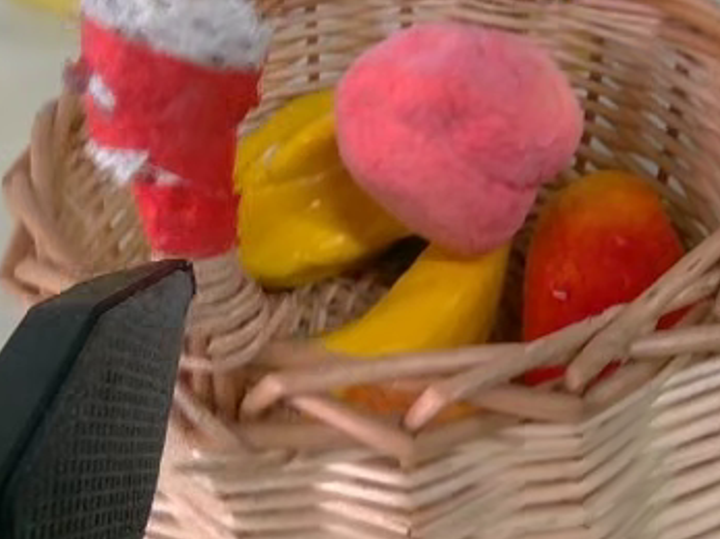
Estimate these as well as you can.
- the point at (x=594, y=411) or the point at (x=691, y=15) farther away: the point at (x=691, y=15)
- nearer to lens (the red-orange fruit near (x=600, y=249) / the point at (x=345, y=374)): the point at (x=345, y=374)
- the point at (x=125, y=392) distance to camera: 0.082 m
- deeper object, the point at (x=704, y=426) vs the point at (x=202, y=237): the point at (x=704, y=426)
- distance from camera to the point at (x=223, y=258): 0.129 m
